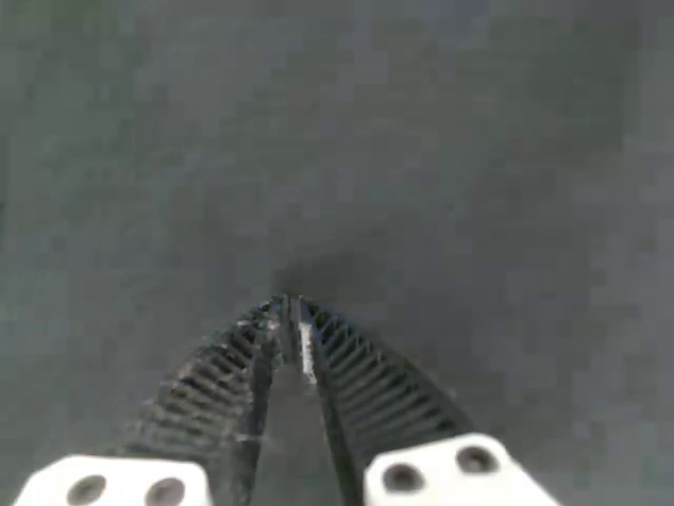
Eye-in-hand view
Is it the case that the surface at [507, 480] is closer to the camera than the surface at [527, 39]?
yes
How far off is the surface at [279, 197] from whoever took this picture in inches?
It's about 5.0 in away.
Which is nearer in depth, the surface at [121, 28] or the surface at [517, 97]?
The surface at [121, 28] is nearer.
Compare the depth of the surface at [388, 320] and the surface at [320, 32]. Which is farther?
The surface at [388, 320] is deeper.
